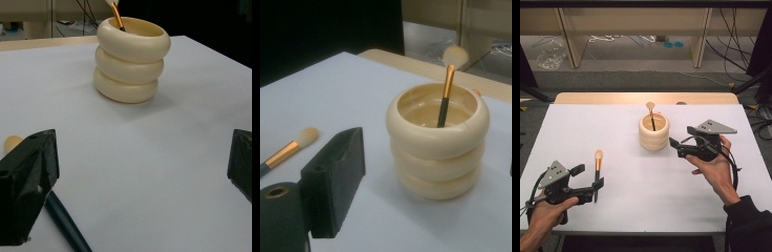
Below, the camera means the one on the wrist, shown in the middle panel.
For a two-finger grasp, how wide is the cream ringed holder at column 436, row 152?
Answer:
97 mm
